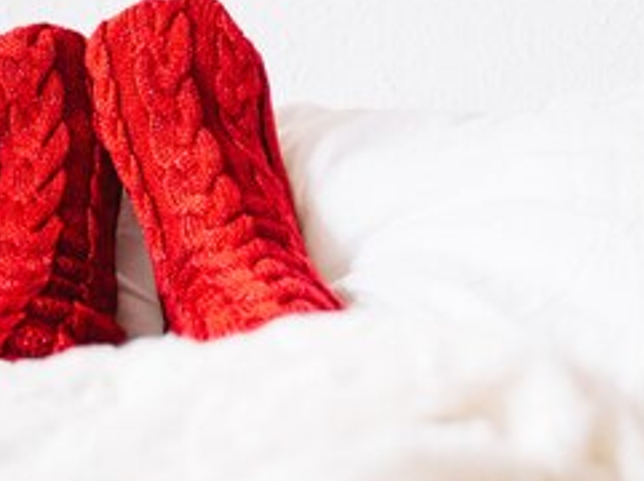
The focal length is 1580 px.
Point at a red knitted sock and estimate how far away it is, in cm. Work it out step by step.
Location: (201, 167)
Endpoints: (145, 1), (257, 324)
Size in the image = √((257 - 145)² + (324 - 1)²) = 342 px
Real size ≈ 21.6 cm
Depth = focal length · real size / size in the image = 1580 · 21.6 / 342 = 99.8 cm
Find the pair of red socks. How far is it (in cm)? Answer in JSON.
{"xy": [81, 164], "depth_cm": 101.9}
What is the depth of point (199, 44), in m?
1.071
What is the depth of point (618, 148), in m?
0.883
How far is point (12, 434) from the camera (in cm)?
51.4
